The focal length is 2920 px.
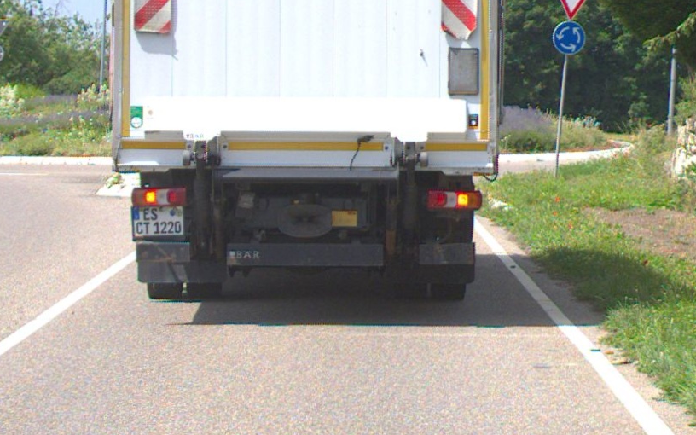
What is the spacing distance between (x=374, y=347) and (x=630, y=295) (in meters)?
4.33

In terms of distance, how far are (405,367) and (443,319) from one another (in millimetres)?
3657

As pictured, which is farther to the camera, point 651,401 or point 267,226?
point 267,226

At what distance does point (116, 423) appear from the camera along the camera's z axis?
13.9 metres

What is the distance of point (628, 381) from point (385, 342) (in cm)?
270

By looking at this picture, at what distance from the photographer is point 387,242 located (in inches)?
829

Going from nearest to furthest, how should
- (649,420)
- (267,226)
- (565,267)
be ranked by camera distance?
(649,420) → (267,226) → (565,267)

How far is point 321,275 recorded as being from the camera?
70.6 feet

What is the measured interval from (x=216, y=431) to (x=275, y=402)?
1.29 m

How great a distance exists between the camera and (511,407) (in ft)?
48.3

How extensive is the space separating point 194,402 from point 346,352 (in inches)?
115

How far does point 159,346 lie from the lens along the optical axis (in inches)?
715

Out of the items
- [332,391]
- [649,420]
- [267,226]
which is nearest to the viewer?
[649,420]

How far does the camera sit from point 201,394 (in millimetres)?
15239

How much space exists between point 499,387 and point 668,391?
2.93 feet

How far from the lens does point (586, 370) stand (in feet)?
54.3

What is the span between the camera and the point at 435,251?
62.7 ft

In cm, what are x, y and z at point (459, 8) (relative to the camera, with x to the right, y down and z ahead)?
(71, -133, 1867)

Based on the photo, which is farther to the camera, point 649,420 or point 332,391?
point 332,391

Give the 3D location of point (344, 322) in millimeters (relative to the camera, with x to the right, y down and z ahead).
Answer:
(-24, 705, 19768)

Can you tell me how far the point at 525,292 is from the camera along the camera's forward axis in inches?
912

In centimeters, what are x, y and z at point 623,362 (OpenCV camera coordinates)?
(161, 84, 1708)
